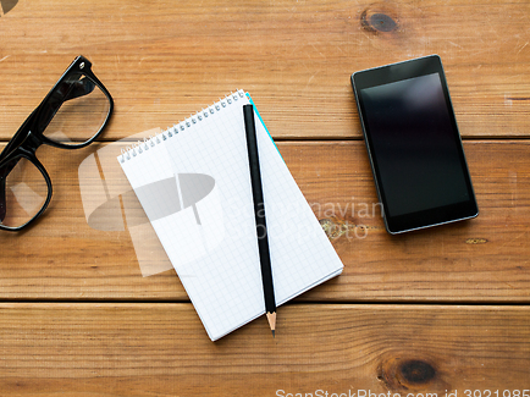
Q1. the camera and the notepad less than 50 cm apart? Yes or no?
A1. yes

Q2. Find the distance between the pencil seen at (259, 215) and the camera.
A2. About 31.5 cm.

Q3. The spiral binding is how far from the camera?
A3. The depth is 32.6 cm.

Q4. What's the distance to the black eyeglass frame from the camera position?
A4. I'd estimate 32.5 cm.

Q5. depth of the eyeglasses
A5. Roughly 32.8 cm.

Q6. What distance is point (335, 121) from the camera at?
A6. Depth: 33.3 cm.

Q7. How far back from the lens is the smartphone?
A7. Its depth is about 31.5 cm.

